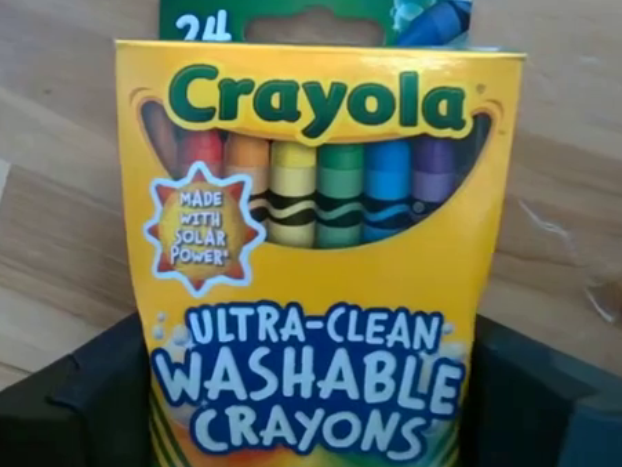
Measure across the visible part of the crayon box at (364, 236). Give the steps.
Physical size ≈ 6.1 cm
Endpoints: (127, 236), (497, 236)
Apparent size = 497 - 127 = 370 px
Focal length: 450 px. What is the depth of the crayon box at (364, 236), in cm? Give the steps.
Distance from the camera = focal length * physical size / apparent size = 450 * 6.1 / 370 = 7.4 cm
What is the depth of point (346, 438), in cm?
7.5
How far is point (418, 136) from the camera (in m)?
0.070
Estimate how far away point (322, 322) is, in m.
0.073
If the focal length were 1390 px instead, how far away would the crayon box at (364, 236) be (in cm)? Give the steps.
Distance from the camera = focal length * physical size / apparent size = 1390 * 6.1 / 370 = 22.9 cm
